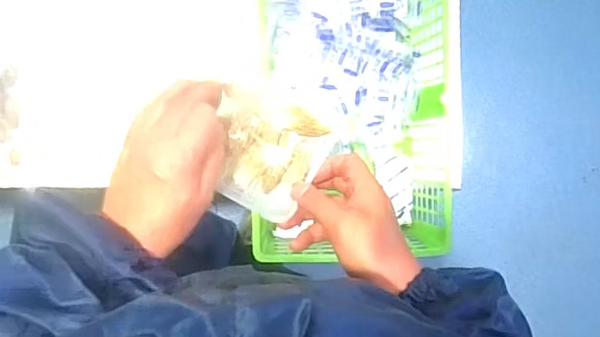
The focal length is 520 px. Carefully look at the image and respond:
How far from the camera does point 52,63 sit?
611mm

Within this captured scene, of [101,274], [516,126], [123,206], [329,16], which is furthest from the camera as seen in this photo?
[516,126]

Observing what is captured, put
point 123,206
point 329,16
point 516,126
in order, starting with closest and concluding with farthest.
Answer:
1. point 123,206
2. point 329,16
3. point 516,126

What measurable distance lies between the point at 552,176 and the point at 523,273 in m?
0.286

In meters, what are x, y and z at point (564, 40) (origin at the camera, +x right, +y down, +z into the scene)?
(0.778, -0.375, 1.430)

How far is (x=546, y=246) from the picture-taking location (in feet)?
4.597

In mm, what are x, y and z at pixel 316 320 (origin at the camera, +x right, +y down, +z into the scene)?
(8, 65, 228)

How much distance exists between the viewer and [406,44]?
24.53 inches

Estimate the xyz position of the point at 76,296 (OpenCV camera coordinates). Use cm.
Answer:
(-14.5, 8.3, 36.5)

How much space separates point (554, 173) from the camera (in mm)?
1409

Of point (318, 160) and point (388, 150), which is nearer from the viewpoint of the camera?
point (318, 160)

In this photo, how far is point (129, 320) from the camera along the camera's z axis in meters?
0.236

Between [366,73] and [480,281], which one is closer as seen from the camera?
[480,281]

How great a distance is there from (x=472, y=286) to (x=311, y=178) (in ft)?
0.526

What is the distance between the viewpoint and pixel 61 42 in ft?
2.004

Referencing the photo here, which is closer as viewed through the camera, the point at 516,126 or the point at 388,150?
the point at 388,150

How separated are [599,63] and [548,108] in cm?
20.2

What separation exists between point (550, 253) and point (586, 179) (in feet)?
0.772

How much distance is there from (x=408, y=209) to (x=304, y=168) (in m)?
0.226

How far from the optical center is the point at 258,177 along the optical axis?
1.553ft

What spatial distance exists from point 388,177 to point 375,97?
101 millimetres

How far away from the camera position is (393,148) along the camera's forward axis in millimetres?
637

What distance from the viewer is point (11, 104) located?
58.7cm
